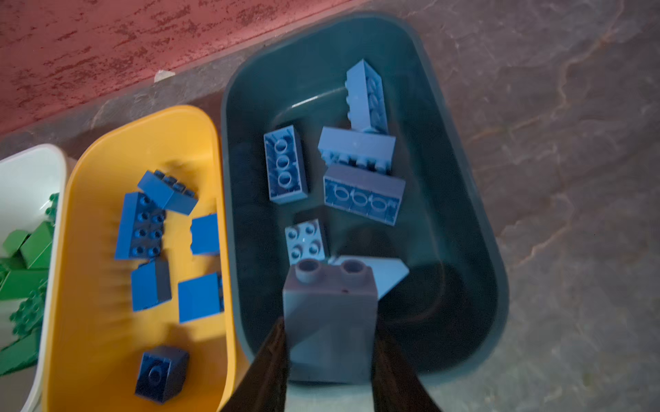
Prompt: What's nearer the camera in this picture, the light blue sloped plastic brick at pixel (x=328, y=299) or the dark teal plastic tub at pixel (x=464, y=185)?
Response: The light blue sloped plastic brick

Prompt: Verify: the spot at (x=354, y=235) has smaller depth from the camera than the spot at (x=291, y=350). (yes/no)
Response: No

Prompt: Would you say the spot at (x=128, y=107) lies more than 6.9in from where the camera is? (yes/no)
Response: Yes

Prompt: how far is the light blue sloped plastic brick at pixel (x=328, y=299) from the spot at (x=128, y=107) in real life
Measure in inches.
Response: Around 15.9in

